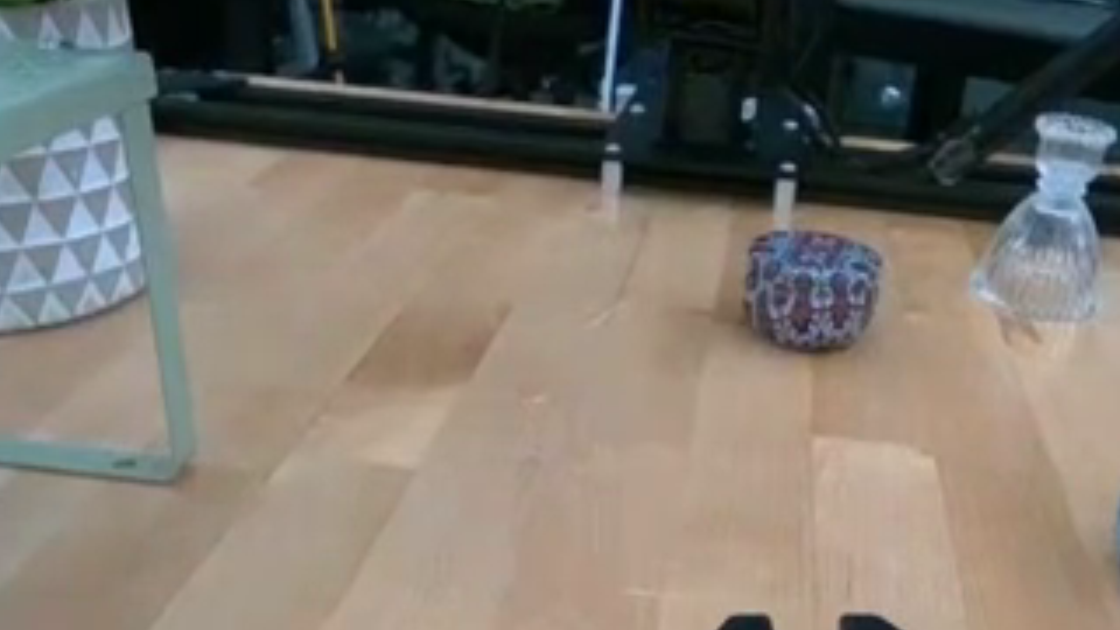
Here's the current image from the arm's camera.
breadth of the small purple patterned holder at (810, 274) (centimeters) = 6.0
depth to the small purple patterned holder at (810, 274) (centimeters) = 50.7
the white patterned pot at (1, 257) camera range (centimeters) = 45.5
